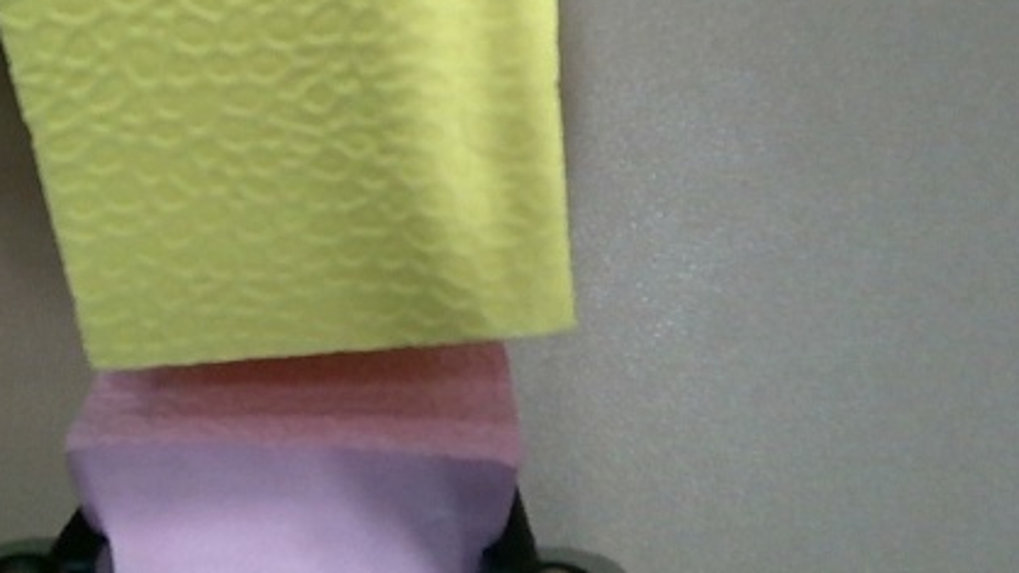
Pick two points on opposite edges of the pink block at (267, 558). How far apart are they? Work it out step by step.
Physical span: about 5.3 cm
Edge pixels: (114, 571), (494, 541)
Apparent span = sqrt((494 - 114)^2 + (571 - 541)^2) = 381 px
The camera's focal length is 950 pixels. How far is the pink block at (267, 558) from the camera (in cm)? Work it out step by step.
Depth = focal length * physical span / apparent span = 950 * 5.3 / 381 = 13.2 cm
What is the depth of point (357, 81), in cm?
10.2
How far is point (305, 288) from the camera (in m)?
0.11
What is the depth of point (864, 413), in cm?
17.7
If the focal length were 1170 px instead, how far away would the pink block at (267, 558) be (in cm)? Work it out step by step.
Depth = focal length * physical span / apparent span = 1170 * 5.3 / 381 = 16.3 cm
